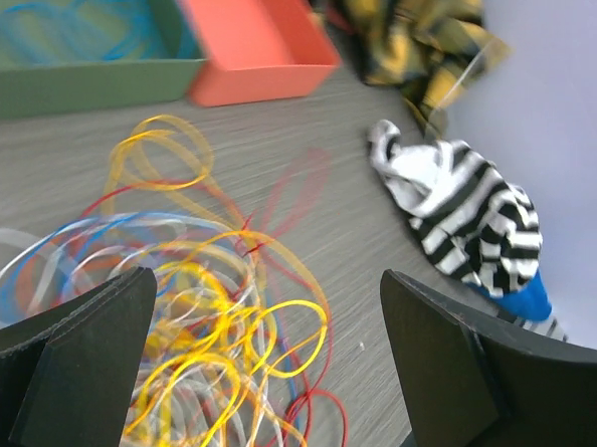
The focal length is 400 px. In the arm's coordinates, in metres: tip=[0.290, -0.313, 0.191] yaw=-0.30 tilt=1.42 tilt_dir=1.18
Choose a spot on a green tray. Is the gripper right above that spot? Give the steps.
Green tray: at (6, 89)
Spot straight below the gripper: (140, 362)
Offset right in the picture ≈ -0.128 m
Offset up in the picture ≈ 0.155 m
Picture right, in the arm's axes = (cos(yaw), sin(yaw)) = (cos(-0.30), sin(-0.30)) = (0.955, -0.296)
Picture up, in the arm's axes = (-sin(yaw), cos(yaw)) = (0.296, 0.955)
Move = offset right * picture right + offset up * picture up = -0.128 * (0.955, -0.296) + 0.155 * (0.296, 0.955) = (-0.076, 0.186) m
Goal = tip + move = (0.290, -0.313) + (-0.076, 0.186) = (0.214, -0.127) m
Distance to move = sqrt((-0.076)^2 + 0.186^2) = 0.201 m
Lined up (within 0.02 m)? 0.201 >= 0.02, so no
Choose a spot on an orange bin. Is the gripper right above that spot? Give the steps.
Orange bin: at (267, 50)
Spot straight below the gripper: (140, 362)
Offset right in the picture ≈ 0.090 m
Offset up in the picture ≈ 0.387 m
Picture right, in the arm's axes = (cos(yaw), sin(yaw)) = (cos(-0.30), sin(-0.30)) = (0.955, -0.296)
Picture up, in the arm's axes = (-sin(yaw), cos(yaw)) = (0.296, 0.955)
Move = offset right * picture right + offset up * picture up = 0.090 * (0.955, -0.296) + 0.387 * (0.296, 0.955) = (0.201, 0.343) m
Goal = tip + move = (0.290, -0.313) + (0.201, 0.343) = (0.491, 0.030) m
Distance to move = sqrt(0.201^2 + 0.343^2) = 0.398 m
Lined up (within 0.02 m)? 0.398 >= 0.02, so no
